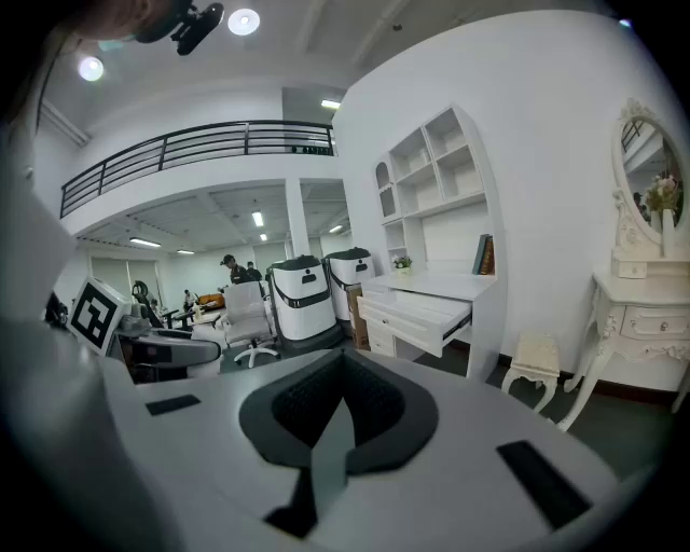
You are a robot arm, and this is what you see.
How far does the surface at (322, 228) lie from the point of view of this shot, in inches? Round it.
193

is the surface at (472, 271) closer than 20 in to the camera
no

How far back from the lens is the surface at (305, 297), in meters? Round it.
1.61

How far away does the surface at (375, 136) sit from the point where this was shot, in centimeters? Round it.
164

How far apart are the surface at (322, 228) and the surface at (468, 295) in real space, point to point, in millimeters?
4696

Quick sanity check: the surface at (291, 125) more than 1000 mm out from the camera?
yes

